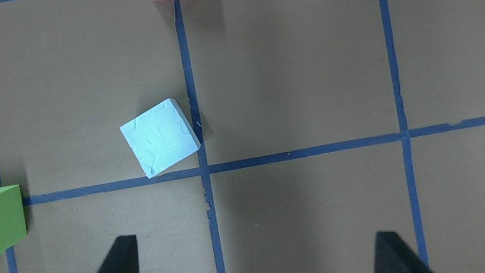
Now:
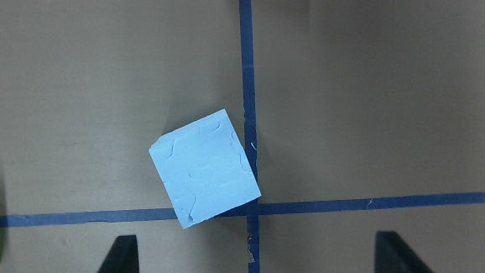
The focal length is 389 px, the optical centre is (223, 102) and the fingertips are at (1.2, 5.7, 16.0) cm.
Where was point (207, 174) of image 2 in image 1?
[160, 139]
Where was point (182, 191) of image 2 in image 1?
[145, 153]
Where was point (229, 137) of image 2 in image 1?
[171, 112]
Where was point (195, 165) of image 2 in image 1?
[152, 134]
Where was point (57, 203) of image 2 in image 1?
[64, 183]
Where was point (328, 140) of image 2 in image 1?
[251, 113]
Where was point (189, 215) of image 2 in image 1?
[151, 169]
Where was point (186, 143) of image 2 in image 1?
[144, 119]
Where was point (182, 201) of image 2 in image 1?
[146, 160]
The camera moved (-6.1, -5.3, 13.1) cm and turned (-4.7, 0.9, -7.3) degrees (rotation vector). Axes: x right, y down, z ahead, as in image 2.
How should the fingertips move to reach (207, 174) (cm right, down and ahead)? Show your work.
Same point in image 1: (160, 139)
Lens distortion: small
Corrected for the turn = (160, 139) rotated by (4.7, -0.9, 7.3) degrees = (152, 98)
Parallax in y = 98 - 174 = -76 px
Pixels from centre = 98 - 102 = -4 px
Depth = (focal length · move down - pixels from centre · move ahead) / parallax = (389 · (-5.3) - (-4) · 13.1) / (-76) = (-2061.7 - (-52.4)) / (-76) = -2009.3 / (-76) = 26.4 cm
Right of the camera = (x - centre x) · depth / focal length = (207 - 223) · 26.4 / 389 = -1.1 cm
Down from the camera = (y - centre y) · depth / focal length = (174 - 102) · 26.4 / 389 = 4.9 cm
Offset = (right, down, depth) - fingertips = (-1.1, 4.9, 26.4) - (1.2, 5.7, 16.0) = (-2.3, -0.8, 10.4) cm
Is that point where the fingertips would close? no
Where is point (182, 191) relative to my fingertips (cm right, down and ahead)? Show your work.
Same point in image 1: (145, 153)
Lens distortion: small
Corrected for the turn = (145, 153) rotated by (4.7, -0.9, 7.3) degrees = (135, 110)
Parallax in y = 110 - 191 = -81 px
Pixels from centre = 110 - 102 = 8 px
Depth = (focal length · move down - pixels from centre · move ahead) / parallax = (389 · (-5.3) - 8 · 13.1) / (-81) = (-2061.7 - 104.8) / (-81) = -2166.5 / (-81) = 26.7 cm
Right of the camera = (x - centre x) · depth / focal length = (182 - 223) · 26.7 / 389 = -2.8 cm
Down from the camera = (y - centre y) · depth / focal length = (191 - 102) · 26.7 / 389 = 6.1 cm
Offset = (right, down, depth) - fingertips = (-2.8, 6.1, 26.7) - (1.2, 5.7, 16.0) = (-4.0, 0.4, 10.7) cm
Is that point where the fingertips would close? no
